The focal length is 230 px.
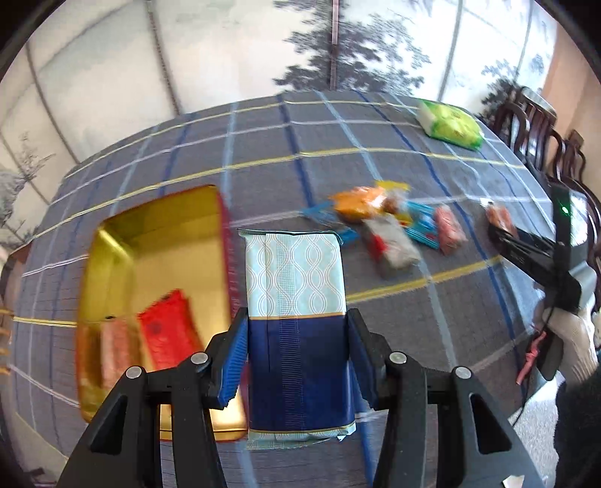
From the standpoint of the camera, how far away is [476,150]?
35.0cm

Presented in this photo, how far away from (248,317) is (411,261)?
16.2 cm

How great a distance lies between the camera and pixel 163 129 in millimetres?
418

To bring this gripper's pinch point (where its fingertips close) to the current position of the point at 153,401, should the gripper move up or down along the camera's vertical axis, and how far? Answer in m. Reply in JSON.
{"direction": "down", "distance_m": 0.018}

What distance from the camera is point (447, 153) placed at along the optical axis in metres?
0.341

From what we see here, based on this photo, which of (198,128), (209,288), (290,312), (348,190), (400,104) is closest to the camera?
(290,312)

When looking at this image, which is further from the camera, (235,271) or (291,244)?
(235,271)

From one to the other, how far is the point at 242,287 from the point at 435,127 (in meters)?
0.441

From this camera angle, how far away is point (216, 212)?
265 mm

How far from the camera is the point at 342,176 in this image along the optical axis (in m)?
0.296

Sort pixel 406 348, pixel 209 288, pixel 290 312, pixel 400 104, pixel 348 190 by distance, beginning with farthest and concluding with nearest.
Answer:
pixel 400 104 → pixel 348 190 → pixel 209 288 → pixel 406 348 → pixel 290 312

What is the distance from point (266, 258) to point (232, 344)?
5.1 cm

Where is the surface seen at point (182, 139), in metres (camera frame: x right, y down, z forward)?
(-0.231, -0.230, 0.376)

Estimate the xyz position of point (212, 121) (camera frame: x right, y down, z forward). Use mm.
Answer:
(-183, -284, 407)

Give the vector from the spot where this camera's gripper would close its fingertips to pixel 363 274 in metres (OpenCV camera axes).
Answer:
(0.065, -0.015, 0.093)

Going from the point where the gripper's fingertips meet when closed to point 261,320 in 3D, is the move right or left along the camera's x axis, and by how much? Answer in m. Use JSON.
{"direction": "left", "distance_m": 0.018}

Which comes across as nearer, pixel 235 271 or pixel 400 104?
pixel 235 271

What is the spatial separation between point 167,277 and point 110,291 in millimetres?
91

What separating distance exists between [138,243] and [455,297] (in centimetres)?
38.6

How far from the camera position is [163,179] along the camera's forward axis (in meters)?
0.314

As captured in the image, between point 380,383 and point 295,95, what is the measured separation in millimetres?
580

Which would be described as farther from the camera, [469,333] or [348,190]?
[348,190]

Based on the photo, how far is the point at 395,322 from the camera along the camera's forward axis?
19.8 cm

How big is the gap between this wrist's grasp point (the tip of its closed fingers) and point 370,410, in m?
0.118

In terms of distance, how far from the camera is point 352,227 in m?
0.236

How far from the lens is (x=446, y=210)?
227mm

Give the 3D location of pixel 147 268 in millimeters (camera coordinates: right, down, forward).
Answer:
(-181, 15, 232)
